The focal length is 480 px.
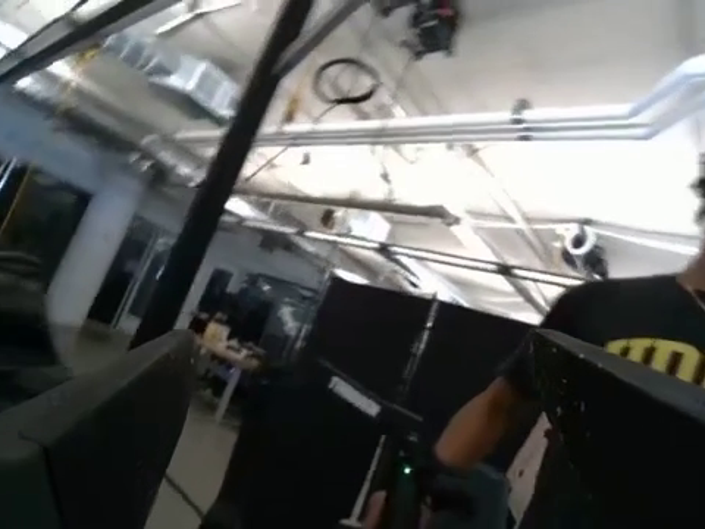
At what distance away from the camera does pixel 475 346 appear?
7.789 ft

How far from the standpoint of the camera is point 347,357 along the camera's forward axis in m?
2.788

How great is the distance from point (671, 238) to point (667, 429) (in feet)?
15.204

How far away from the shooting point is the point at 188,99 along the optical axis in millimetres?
3779

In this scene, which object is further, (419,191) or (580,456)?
(419,191)

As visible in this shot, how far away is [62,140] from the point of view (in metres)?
4.672

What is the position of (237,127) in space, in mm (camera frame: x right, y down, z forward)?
(-165, -196, 671)

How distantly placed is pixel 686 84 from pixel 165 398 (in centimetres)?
282.3

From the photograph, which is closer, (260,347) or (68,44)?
(68,44)

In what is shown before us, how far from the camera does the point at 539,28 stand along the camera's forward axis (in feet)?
8.791

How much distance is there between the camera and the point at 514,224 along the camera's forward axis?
15.084 feet

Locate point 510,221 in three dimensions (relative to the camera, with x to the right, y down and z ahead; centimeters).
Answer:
(149.9, -41.4, 462.8)

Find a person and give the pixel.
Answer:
(691, 353)

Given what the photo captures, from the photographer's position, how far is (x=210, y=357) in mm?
5290

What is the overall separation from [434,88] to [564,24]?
40.36 inches

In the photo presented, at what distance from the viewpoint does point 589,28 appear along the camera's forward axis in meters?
2.559

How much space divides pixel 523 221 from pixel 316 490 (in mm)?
3349

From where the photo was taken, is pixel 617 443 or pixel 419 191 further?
pixel 419 191
